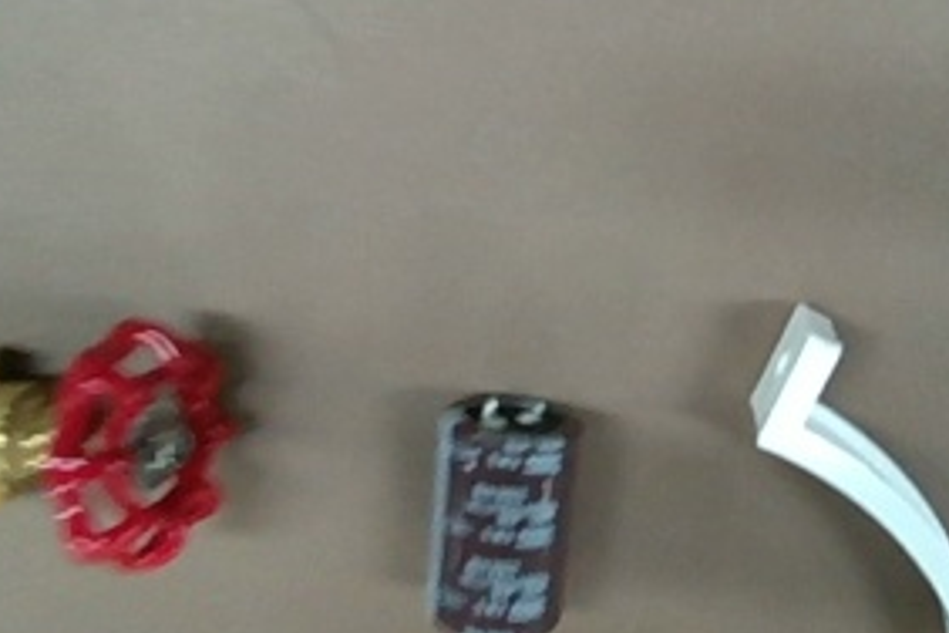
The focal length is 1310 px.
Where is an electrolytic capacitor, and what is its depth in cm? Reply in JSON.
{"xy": [513, 523], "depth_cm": 26.9}
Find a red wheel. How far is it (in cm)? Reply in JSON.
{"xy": [109, 442], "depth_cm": 25.6}
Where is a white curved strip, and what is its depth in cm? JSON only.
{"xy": [920, 553], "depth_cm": 26.6}
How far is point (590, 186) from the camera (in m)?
0.282
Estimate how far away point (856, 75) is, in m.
0.274
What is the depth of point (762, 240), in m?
0.282
